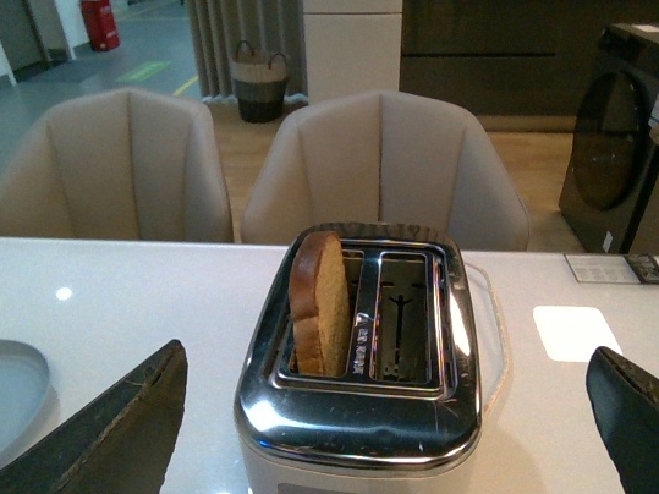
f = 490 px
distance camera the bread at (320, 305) 12.9 inches
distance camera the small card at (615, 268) 27.8 inches
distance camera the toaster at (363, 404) 11.2 inches
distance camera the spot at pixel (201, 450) 18.7 inches
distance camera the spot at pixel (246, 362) 12.7 inches
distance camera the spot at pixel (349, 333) 15.3 inches
